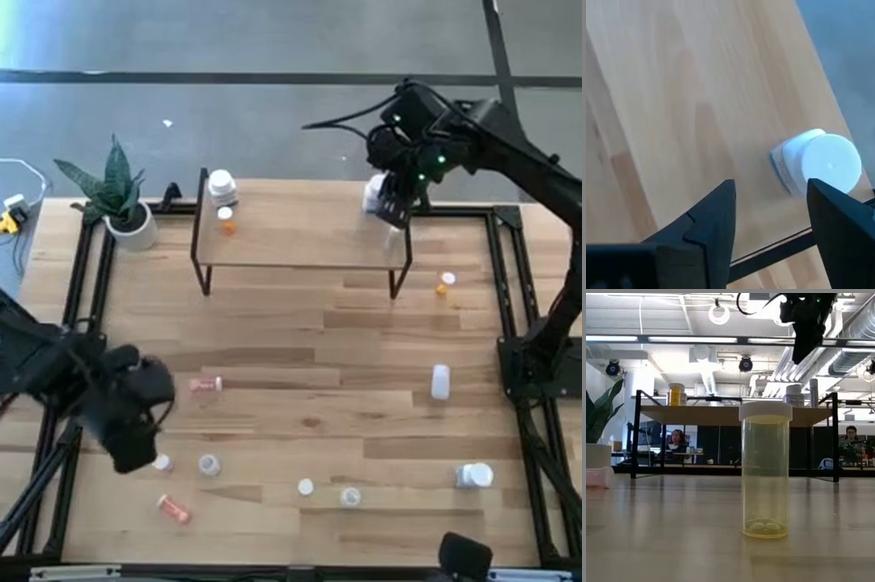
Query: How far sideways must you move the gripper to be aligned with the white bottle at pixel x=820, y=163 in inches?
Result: right 1.2
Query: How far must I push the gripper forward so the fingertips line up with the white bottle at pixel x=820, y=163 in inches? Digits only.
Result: 1.9
